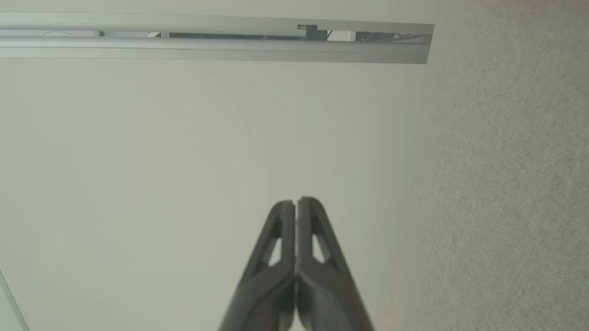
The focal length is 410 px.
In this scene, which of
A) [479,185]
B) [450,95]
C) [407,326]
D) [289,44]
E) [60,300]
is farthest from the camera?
[60,300]

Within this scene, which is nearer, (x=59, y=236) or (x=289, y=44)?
(x=289, y=44)

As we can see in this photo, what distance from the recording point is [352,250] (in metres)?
0.936

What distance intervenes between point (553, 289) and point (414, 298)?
0.215 metres

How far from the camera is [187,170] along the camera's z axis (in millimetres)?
864

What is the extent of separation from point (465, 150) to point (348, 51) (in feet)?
1.585

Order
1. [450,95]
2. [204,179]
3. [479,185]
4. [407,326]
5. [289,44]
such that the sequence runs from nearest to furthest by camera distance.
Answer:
[479,185] → [450,95] → [407,326] → [289,44] → [204,179]

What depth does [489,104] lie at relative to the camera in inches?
11.10

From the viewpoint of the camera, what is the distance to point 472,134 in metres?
0.304

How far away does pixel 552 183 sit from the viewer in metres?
0.215

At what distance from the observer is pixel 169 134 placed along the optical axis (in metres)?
0.829

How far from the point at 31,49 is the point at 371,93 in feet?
2.071

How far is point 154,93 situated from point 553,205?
72.8 centimetres

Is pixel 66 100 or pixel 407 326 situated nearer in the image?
pixel 407 326

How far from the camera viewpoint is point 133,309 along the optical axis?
1029 mm

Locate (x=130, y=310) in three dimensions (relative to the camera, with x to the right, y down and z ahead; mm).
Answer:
(-421, 372, 1031)

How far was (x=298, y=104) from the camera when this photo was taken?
0.800 meters

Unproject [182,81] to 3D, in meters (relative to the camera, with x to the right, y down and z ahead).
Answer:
(-0.215, -0.160, 0.784)

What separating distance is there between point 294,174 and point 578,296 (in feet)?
2.249

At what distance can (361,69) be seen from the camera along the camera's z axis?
767mm

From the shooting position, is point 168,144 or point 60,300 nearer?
point 168,144

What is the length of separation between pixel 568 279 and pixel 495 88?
13.3 centimetres

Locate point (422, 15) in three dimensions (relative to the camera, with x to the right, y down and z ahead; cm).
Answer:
(22.2, -26.2, 72.0)
